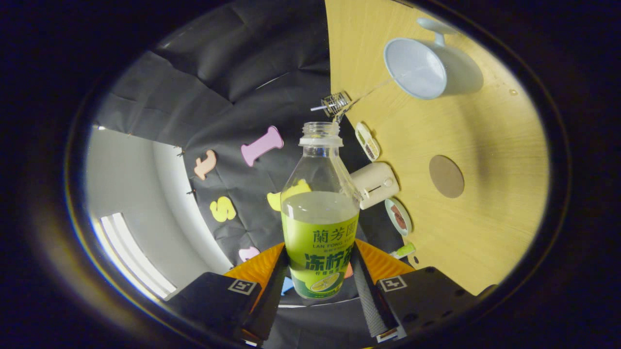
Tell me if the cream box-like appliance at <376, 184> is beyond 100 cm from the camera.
nope

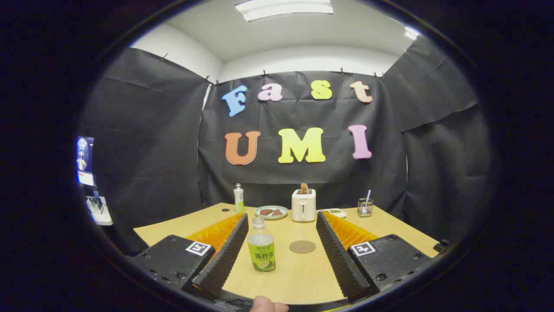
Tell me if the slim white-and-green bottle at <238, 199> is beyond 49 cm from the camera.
yep

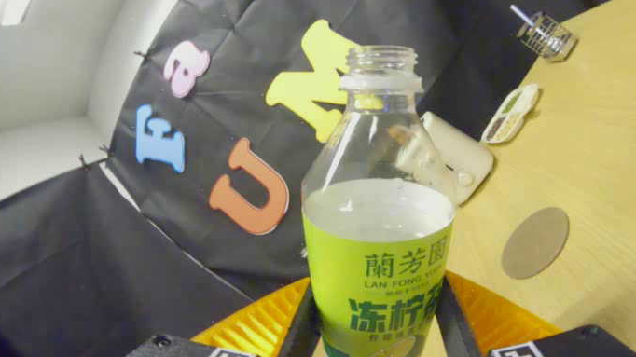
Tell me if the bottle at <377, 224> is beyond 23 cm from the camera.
nope

